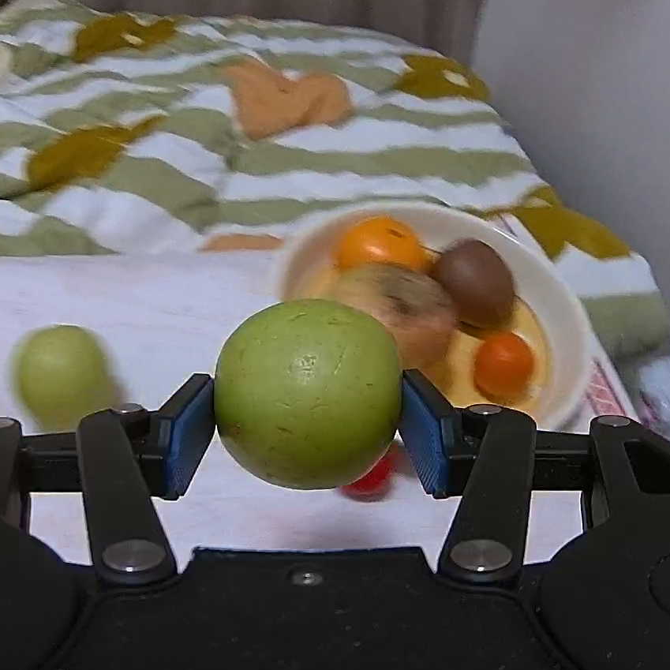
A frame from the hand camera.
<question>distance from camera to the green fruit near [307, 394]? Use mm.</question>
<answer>It's roughly 126 mm from the lens.</answer>
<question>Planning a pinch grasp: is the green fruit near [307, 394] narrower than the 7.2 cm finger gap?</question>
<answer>yes</answer>
